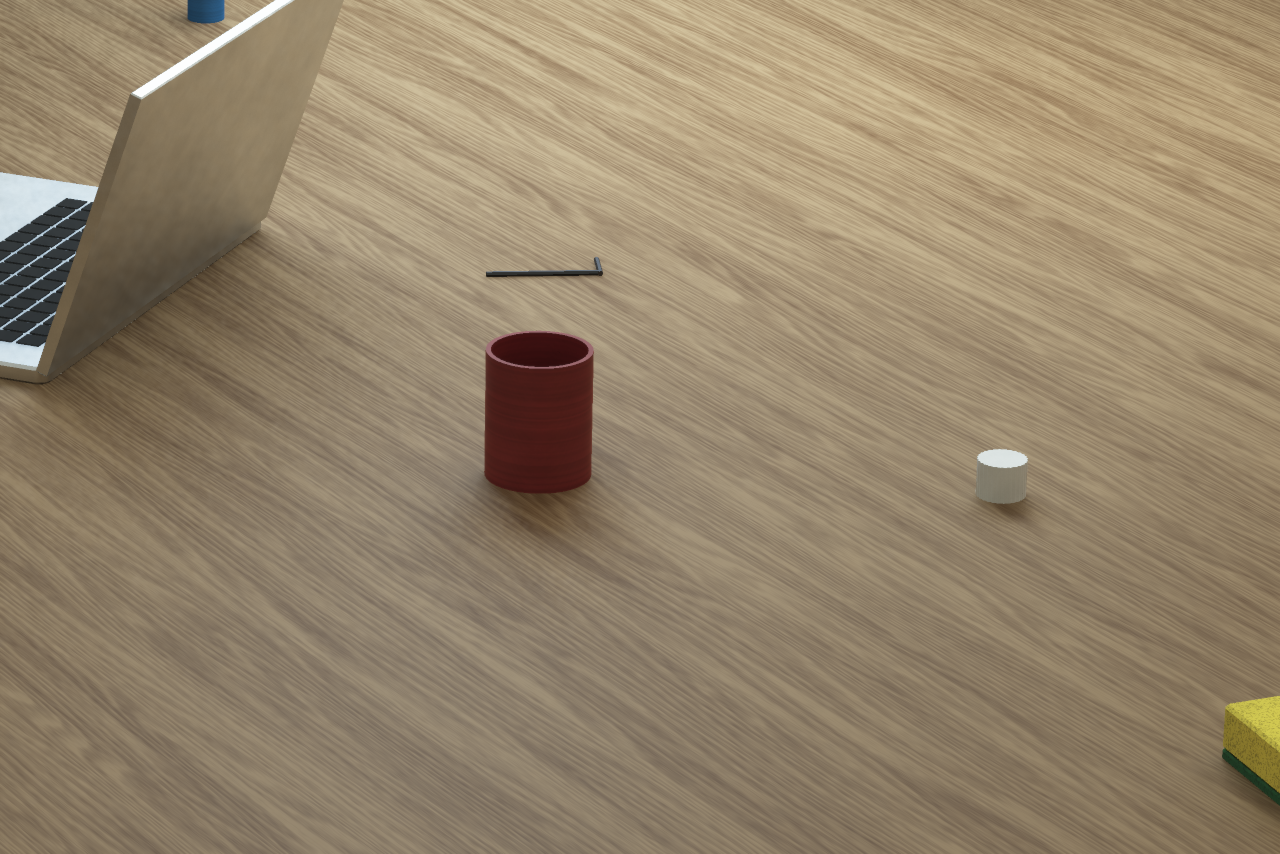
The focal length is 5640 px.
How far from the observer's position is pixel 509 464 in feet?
11.135

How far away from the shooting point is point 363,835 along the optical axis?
9.675 ft

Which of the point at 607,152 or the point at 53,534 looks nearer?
the point at 53,534

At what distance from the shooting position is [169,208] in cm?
361.2

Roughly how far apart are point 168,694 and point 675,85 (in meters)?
1.143

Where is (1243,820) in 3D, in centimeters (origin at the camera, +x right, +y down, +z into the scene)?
(32.0, 20.8, 298.9)

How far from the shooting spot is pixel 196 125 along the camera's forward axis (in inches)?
140.93

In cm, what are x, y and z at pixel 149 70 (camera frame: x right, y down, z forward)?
(-36.1, -26.2, 415.0)

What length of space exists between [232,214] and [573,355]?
1.358ft

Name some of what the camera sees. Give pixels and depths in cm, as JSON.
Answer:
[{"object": "cap", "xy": [1001, 476], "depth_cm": 339.1}, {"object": "hex key", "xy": [549, 272], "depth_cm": 375.3}]

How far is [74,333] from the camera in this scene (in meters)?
3.551

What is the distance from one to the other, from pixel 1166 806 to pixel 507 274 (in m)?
0.886

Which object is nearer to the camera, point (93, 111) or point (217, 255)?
point (217, 255)

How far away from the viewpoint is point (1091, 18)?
4.320 m

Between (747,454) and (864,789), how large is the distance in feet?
1.590

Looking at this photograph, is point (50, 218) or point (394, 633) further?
point (50, 218)

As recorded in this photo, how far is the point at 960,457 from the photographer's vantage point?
346.6cm

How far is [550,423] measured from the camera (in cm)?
338.0
